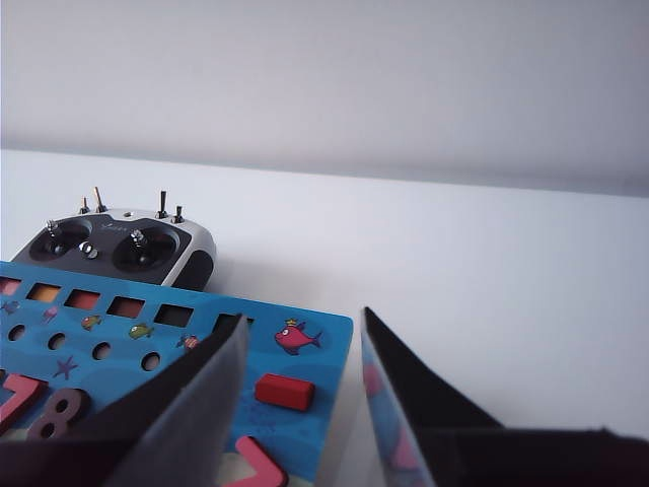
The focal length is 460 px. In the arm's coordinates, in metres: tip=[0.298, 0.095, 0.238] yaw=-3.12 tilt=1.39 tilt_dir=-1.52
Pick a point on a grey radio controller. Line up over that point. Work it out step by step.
Grey radio controller: at (117, 249)
Spot straight below the gripper: below the picture
Offset right in the picture ≈ -0.176 m
Offset up in the picture ≈ 0.205 m
Picture right, in the arm's axes = (cos(yaw), sin(yaw)) = (cos(-3.12), sin(-3.12)) = (-1.000, -0.022)
Picture up, in the arm's axes = (-sin(yaw), cos(yaw)) = (0.022, -1.000)
Move = offset right · picture right + offset up · picture up = -0.176 · (-1.000, -0.022) + 0.205 · (0.022, -1.000) = (0.181, -0.201) m
Target = tip + move = (0.298, 0.095) + (0.181, -0.201) = (0.479, -0.106) m
Distance to move = √(0.181² + (-0.201)²) = 0.270 m
Lined up before moving (within 0.02 m)? 0.270 ≥ 0.02, so no
